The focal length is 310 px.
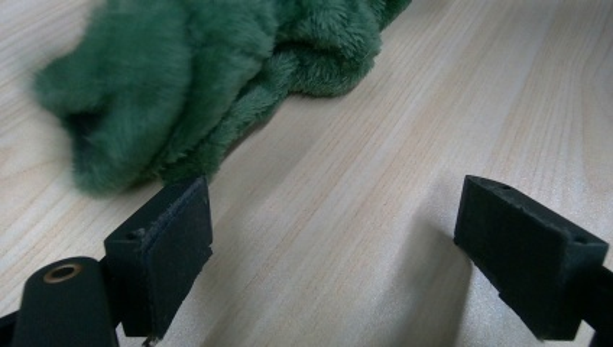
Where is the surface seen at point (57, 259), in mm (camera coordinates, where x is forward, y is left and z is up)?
(100, 80, -28)

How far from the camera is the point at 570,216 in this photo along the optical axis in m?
0.107

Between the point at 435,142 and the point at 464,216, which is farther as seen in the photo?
the point at 435,142

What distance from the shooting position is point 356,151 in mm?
119

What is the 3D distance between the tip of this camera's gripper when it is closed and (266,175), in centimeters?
2.5

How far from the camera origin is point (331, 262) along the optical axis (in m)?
0.100

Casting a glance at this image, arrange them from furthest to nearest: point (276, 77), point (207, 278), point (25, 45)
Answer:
point (25, 45), point (276, 77), point (207, 278)

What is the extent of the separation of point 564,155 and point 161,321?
0.471ft

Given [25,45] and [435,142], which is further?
[25,45]

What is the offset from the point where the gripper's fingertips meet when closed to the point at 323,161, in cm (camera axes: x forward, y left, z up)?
(0.4, 0.3, 1.2)

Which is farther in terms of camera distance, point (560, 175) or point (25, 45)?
point (25, 45)

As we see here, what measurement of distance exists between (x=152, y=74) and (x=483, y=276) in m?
0.118

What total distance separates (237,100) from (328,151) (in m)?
0.038

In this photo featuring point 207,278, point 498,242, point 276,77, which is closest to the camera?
point 498,242

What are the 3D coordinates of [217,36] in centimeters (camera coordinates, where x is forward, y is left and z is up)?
(9.6, 2.7, 4.2)

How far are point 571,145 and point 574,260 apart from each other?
87mm

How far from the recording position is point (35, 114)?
0.127 metres

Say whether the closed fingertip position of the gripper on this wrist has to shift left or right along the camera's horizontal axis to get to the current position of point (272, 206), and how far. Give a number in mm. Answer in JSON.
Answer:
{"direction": "left", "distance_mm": 21}

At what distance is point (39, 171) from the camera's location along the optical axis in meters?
0.115

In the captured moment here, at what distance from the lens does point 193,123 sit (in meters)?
0.101

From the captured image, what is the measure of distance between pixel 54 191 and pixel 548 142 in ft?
0.608

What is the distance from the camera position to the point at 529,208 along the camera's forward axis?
0.068 meters

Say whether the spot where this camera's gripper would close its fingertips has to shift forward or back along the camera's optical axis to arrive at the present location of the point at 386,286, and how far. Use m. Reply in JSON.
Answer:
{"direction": "back", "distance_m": 0.017}

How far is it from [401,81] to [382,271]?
81mm

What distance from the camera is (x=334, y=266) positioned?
0.326 feet

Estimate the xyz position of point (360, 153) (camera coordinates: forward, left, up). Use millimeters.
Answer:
(118, -20, 7)

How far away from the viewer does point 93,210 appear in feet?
0.353
